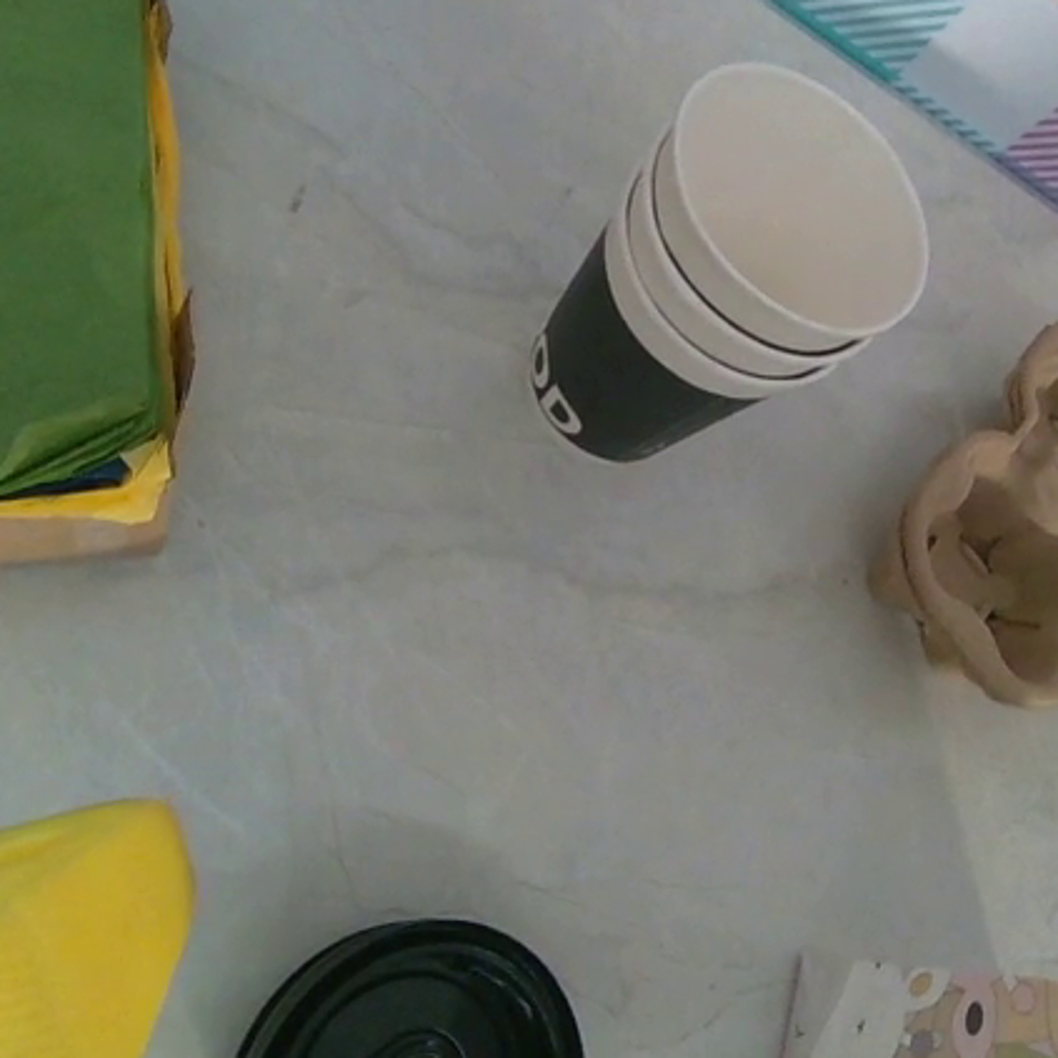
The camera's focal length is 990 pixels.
Pushing the round black plastic lid to the brown pulp cup carrier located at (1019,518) moves it, in depth from the camera, farther
Pushing the top cup to the brown pulp cup carrier moves it, in depth from the camera, farther
For the brown pulp cup carrier to get to the top cup, it must be dragged across the image to the left.
In this photo, the way the top cup must go, left or right, to reach the round black plastic lid is left.
Sliding the round black plastic lid over to the top cup would move it in the image in this vertical direction: up.
In this shot, the vertical image direction of the top cup with respect to the brown pulp cup carrier is up.
